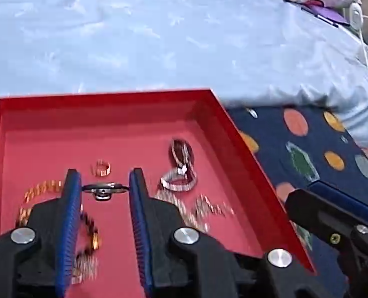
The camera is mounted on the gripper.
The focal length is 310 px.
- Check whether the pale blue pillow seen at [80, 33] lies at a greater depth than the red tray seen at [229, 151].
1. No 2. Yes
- 2
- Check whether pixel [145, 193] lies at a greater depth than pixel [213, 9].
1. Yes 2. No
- 2
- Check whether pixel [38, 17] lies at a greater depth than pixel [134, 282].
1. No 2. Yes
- 2
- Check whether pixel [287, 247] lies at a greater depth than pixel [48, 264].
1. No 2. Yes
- 2
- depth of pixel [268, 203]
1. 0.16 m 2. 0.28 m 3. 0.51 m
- 2
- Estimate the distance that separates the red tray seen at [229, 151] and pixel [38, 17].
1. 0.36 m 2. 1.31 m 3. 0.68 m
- 1
